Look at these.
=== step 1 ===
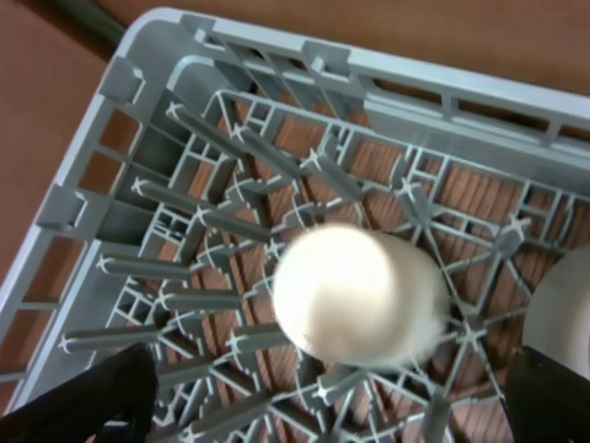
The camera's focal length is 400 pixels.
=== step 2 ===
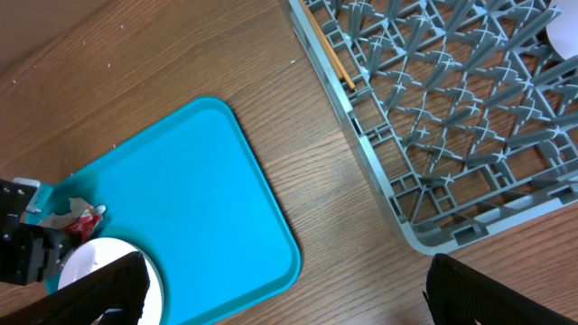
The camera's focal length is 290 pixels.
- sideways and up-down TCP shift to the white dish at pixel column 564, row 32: right: 11 in; up: 3 in
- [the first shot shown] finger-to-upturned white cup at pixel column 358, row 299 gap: 3 in
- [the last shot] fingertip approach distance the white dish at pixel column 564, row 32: 10 in
